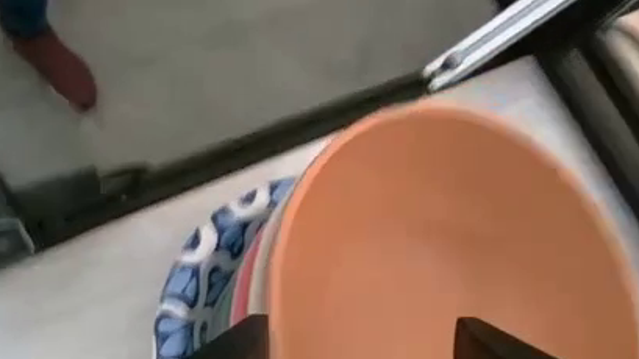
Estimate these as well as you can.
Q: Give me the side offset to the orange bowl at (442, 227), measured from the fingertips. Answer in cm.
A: 4.3 centimeters to the right.
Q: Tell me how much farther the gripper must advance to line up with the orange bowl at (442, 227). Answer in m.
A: 0.099 meters.
